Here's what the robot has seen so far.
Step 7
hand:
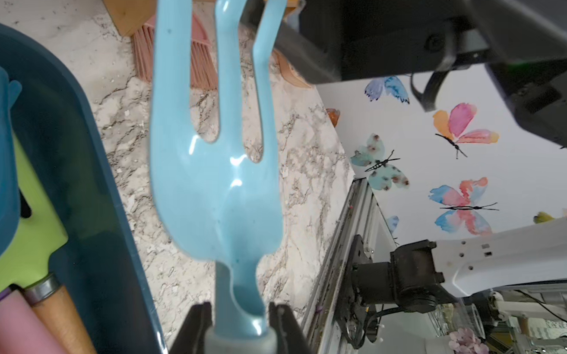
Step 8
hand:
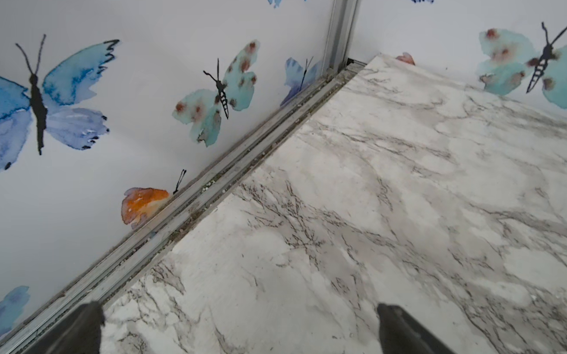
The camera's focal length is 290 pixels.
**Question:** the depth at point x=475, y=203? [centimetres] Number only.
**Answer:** 35.0

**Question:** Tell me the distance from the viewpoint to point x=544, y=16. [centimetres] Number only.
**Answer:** 40.4

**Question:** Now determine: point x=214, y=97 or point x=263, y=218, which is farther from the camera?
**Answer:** point x=214, y=97

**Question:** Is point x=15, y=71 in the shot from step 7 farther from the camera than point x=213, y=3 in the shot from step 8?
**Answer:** No.

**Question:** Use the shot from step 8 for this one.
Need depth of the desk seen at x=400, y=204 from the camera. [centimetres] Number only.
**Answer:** 33.9

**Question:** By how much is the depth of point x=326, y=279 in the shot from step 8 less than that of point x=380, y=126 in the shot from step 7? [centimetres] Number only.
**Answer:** 45.6

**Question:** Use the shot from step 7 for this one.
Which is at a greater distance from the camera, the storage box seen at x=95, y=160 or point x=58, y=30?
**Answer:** point x=58, y=30

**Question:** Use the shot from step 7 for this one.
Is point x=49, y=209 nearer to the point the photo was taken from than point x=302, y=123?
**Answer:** Yes.

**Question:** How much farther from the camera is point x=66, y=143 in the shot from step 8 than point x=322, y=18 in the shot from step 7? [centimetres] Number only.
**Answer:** 9.4

